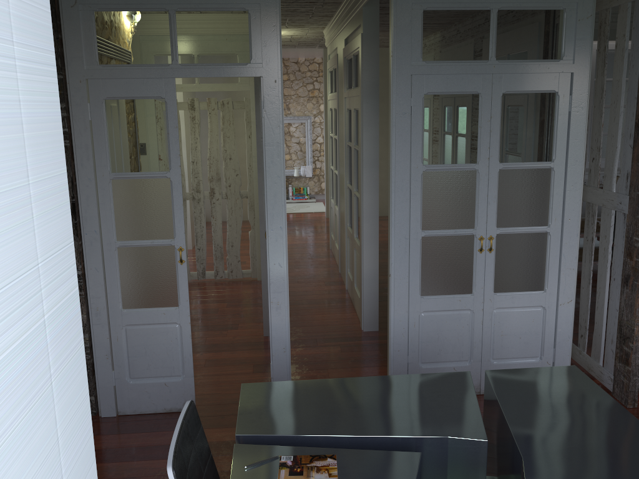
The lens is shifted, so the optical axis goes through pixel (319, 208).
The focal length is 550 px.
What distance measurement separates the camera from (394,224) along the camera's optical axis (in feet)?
11.8

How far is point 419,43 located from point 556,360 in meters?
2.36

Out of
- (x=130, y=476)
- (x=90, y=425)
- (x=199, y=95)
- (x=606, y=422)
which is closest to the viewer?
(x=90, y=425)

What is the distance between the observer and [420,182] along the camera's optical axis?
3.54 metres

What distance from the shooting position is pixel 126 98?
332cm

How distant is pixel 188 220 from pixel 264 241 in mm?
3460

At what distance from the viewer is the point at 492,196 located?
3.60 m

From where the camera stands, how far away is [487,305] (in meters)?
3.73

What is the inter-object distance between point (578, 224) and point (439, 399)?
1807 millimetres

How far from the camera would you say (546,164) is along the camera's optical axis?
3.59 metres

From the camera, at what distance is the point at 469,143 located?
354 centimetres

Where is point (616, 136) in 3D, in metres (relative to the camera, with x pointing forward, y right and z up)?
(3.69, 1.98, 0.48)

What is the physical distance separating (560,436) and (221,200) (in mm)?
4708

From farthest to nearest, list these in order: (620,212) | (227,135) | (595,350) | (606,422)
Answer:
1. (227,135)
2. (595,350)
3. (620,212)
4. (606,422)

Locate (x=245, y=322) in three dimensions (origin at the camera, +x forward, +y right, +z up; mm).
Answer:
(5236, -701, -1076)

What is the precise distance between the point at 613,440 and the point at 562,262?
1664mm

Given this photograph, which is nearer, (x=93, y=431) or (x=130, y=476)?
(x=130, y=476)

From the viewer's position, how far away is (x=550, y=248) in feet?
12.1

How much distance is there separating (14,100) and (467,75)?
3.30 metres

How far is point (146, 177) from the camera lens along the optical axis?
3.41 m

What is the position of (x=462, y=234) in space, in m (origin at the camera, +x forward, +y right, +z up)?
(3.64, 0.94, -0.17)

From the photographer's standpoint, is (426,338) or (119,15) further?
(426,338)
